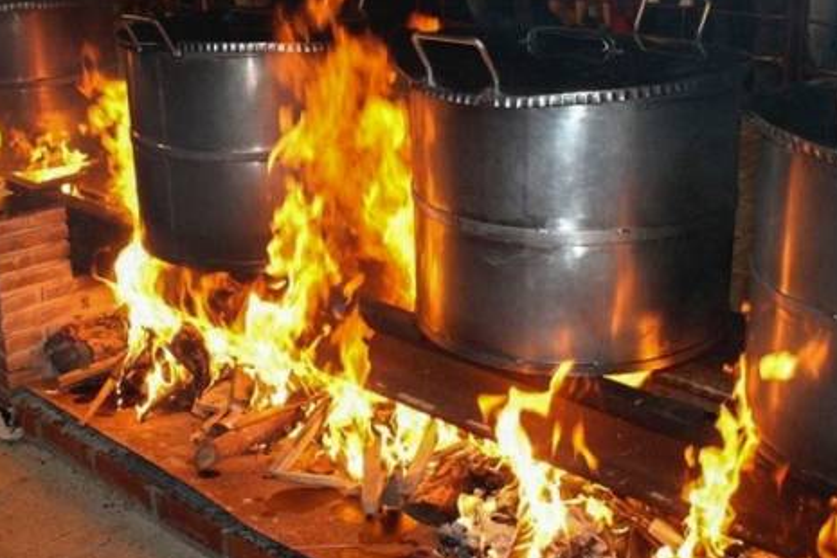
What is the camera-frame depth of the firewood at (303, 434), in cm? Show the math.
Opposite edges: (326, 400), (275, 475)
Real size across the line of sight ≈ 42.3 cm
Size in the image = sqrt((326 - 275)^2 + (475 - 400)^2) = 91 px
Focal length ≈ 1160 px
Distance from the camera = focal length * real size / size in the image = 1160 * 42.3 / 91 = 539.2 cm
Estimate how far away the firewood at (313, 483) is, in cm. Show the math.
Opposite edges: (269, 472), (356, 487)
Real size across the line of sight ≈ 39.5 cm
Size in the image = sqrt((356 - 269)^2 + (487 - 472)^2) = 88 px
Distance from the camera = focal length * real size / size in the image = 1160 * 39.5 / 88 = 520.7 cm
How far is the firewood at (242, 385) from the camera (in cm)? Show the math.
Opposite edges: (243, 370), (238, 407)
Real size across the line of sight ≈ 19.0 cm
Size in the image = sqrt((243 - 238)^2 + (407 - 370)^2) = 37 px
Distance from the camera = focal length * real size / size in the image = 1160 * 19.0 / 37 = 595.7 cm
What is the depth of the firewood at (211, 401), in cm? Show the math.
Opposite edges: (191, 410), (232, 389)
Real size across the line of sight ≈ 23.2 cm
Size in the image = sqrt((232 - 191)^2 + (410 - 389)^2) = 46 px
Distance from the camera = focal length * real size / size in the image = 1160 * 23.2 / 46 = 585.0 cm
